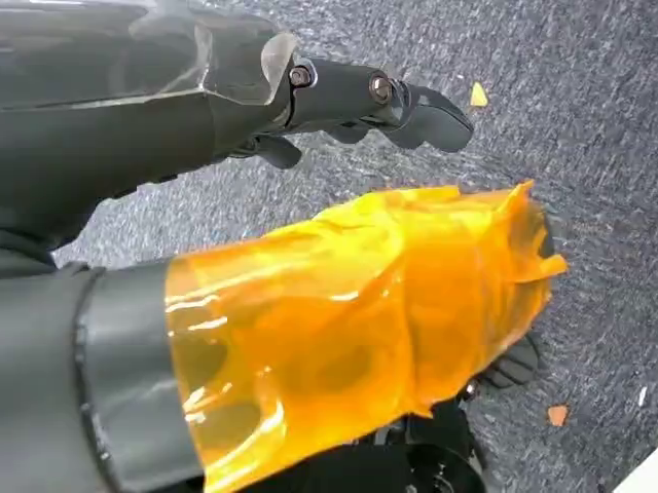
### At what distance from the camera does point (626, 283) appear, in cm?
61.5 centimetres from the camera.

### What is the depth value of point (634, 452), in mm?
620 millimetres from the camera.

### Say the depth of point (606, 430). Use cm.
Approximately 63.7 centimetres.

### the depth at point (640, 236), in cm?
Approximately 60.3 centimetres.

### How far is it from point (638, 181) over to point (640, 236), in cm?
7.8 centimetres

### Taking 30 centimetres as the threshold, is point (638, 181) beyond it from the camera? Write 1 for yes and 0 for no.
1

